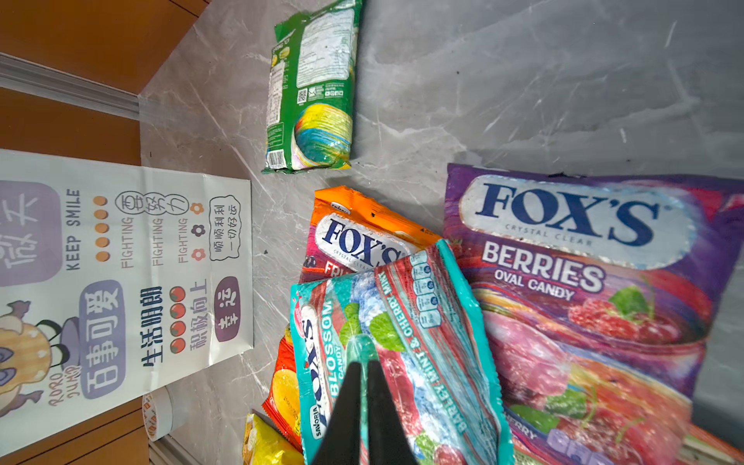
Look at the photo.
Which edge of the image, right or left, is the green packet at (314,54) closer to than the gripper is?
left
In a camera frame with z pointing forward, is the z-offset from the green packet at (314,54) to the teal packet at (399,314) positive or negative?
negative
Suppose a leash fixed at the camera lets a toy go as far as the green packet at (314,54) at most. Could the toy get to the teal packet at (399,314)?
yes
